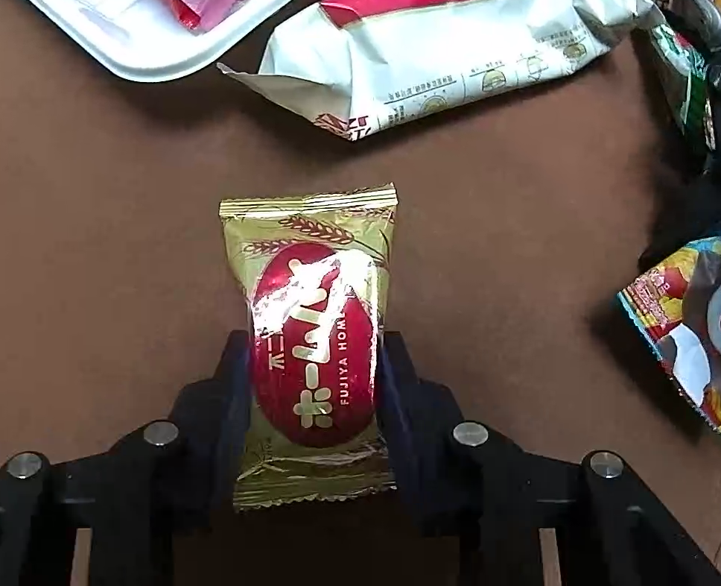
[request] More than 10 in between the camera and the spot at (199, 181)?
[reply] no
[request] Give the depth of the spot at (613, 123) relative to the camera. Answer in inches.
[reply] The camera is 6.6 in from the spot at (613, 123).
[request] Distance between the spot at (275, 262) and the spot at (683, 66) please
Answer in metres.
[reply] My estimate is 0.188 m.
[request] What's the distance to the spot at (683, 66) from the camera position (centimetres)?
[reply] I'd estimate 14.6 cm.
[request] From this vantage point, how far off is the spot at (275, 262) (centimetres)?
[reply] I'd say 11.1 cm.
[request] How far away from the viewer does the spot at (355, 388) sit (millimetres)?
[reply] It's roughly 105 mm from the lens.
